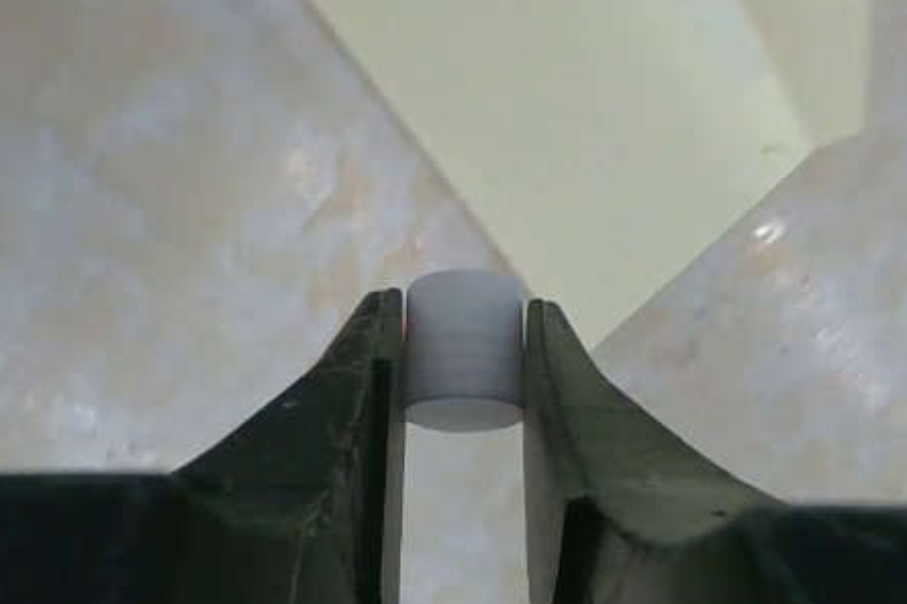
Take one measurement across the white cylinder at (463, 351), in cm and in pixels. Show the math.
Physical size: about 2.5 cm
Endpoints: (462, 431), (465, 270)
Size in pixels = sqrt((465 - 462)^2 + (431 - 270)^2) = 161 px
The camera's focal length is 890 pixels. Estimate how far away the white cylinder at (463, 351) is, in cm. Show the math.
Depth = focal length * physical size / size in pixels = 890 * 2.5 / 161 = 13.8 cm
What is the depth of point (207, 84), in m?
0.231
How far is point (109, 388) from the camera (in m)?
0.246
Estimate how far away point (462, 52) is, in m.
0.252
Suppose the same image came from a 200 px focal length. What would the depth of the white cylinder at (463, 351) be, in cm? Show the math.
Depth = focal length * physical size / size in pixels = 200 * 2.5 / 161 = 3.1 cm
